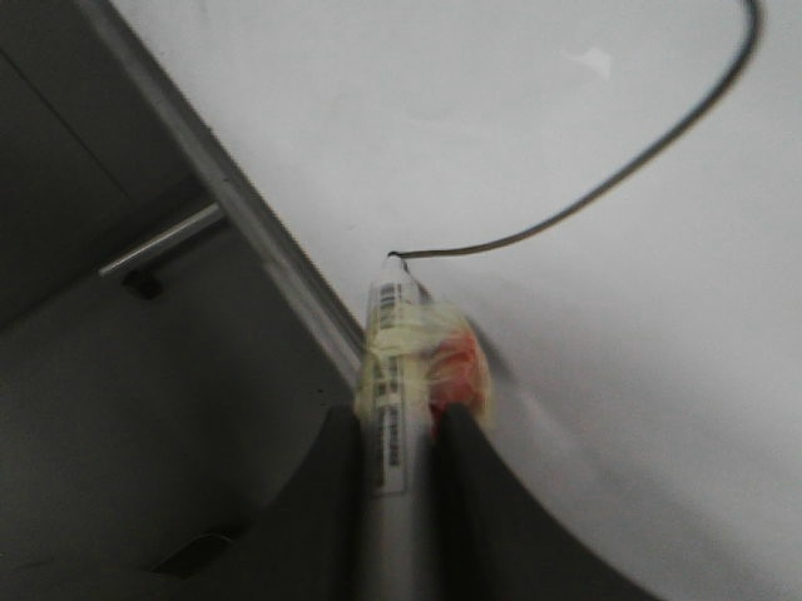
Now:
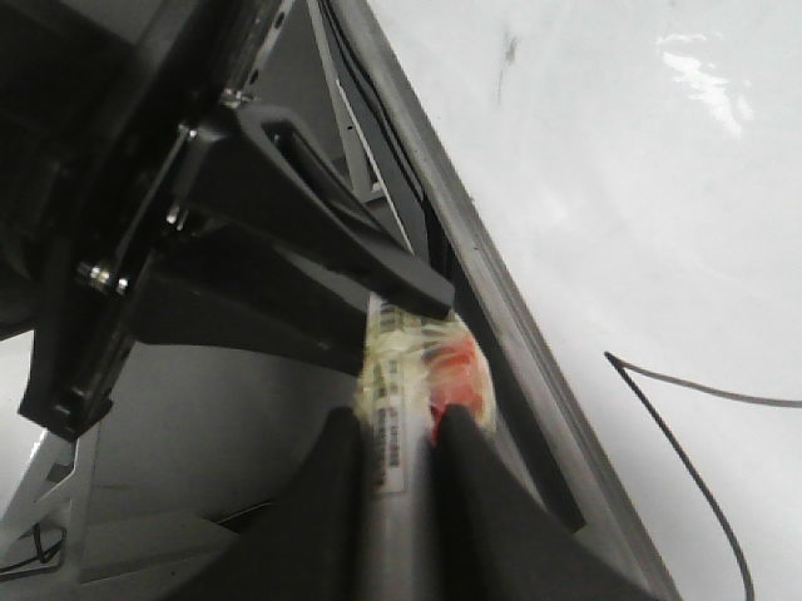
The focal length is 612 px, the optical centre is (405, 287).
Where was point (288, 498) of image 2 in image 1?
on the gripper
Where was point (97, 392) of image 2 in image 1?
moved
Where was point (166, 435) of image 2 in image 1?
[81, 496]
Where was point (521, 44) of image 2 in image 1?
out of view
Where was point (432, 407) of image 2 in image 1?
moved
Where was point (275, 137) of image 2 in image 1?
moved
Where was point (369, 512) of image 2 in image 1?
on the gripper
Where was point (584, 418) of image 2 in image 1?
[357, 325]
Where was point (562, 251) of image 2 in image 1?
[297, 153]
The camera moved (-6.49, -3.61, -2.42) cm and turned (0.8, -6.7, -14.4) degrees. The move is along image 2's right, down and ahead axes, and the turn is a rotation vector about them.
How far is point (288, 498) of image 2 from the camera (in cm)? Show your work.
In image 1: it moves with the camera, so can't triangulate
Depth ≈ 8.1 cm
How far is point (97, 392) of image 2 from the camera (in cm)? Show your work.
In image 1: it moved, so can't triangulate
Depth ≈ 17.1 cm
